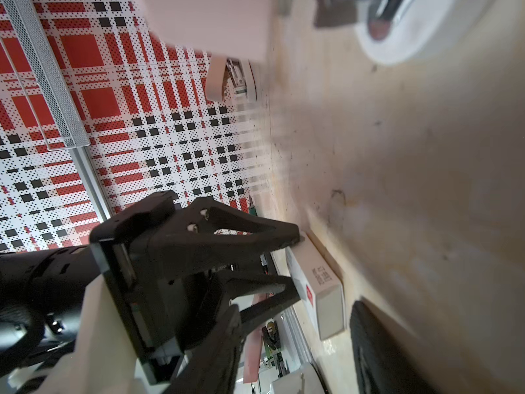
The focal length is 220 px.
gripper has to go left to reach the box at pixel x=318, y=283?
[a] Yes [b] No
b

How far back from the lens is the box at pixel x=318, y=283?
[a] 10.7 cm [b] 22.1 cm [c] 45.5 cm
a

